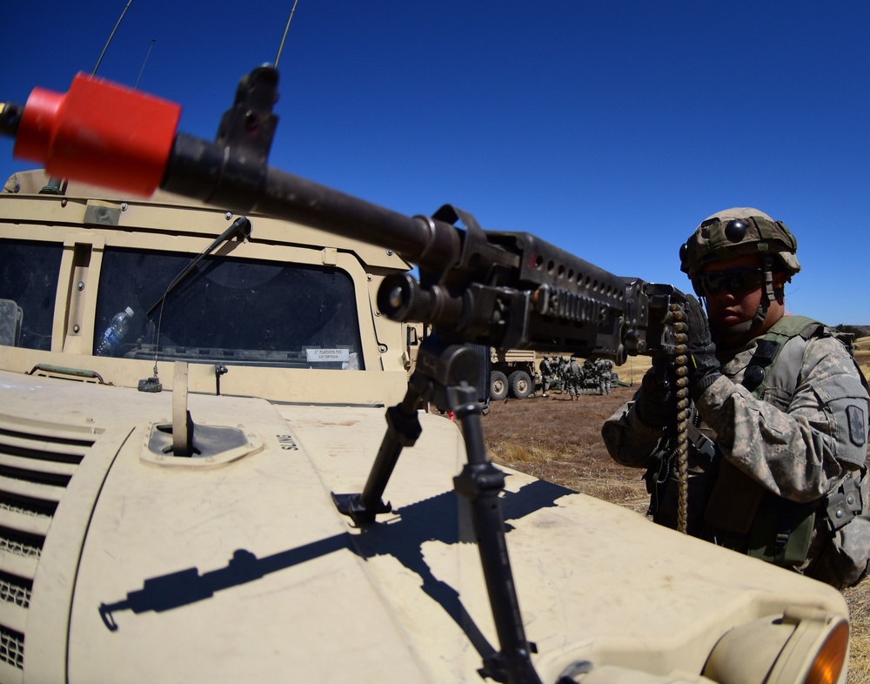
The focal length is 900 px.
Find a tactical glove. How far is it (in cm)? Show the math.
Pixel: (700, 350)
Opposite edges: (693, 297), (703, 392)
Apparent size = sqrt((703 - 693)^2 + (392 - 297)^2) = 96 px
Actual size ≈ 20.0 cm
Depth = focal length * actual size / apparent size = 900 * 20.0 / 96 = 187.5 cm
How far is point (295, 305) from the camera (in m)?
2.409
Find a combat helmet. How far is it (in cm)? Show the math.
Pixel: (739, 244)
Opposite edges: (689, 238), (799, 264)
Apparent size = sqrt((799 - 689)^2 + (264 - 238)^2) = 113 px
Actual size ≈ 26.2 cm
Depth = focal length * actual size / apparent size = 900 * 26.2 / 113 = 208.7 cm
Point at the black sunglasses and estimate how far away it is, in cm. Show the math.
Pixel: (728, 281)
Opposite edges: (693, 285), (763, 277)
Apparent size = sqrt((763 - 693)^2 + (285 - 277)^2) = 70 px
Actual size ≈ 16.4 cm
Depth = focal length * actual size / apparent size = 900 * 16.4 / 70 = 210.9 cm
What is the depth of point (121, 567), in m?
1.281
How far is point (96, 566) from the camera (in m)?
1.276
